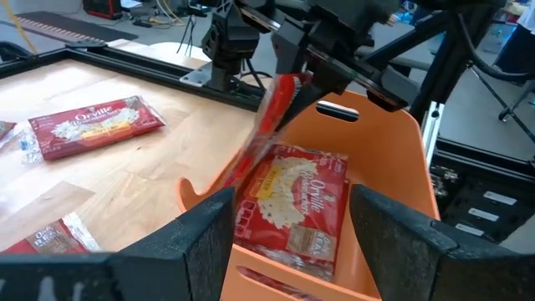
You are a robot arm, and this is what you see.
1. Is the red popcorn bag at (x=73, y=132) inside 0.16 m of the manipulator's finger tips?
a. No
b. Yes
a
2. How far must the jaws travel forward to reach the level of the basket at (x=379, y=139)?
a. 1.110 m
b. 0.410 m
c. 0.675 m
d. 0.249 m
d
3. Which way is the basket at (x=379, y=139), left or right of the gripper jaws?
a. right
b. left
a
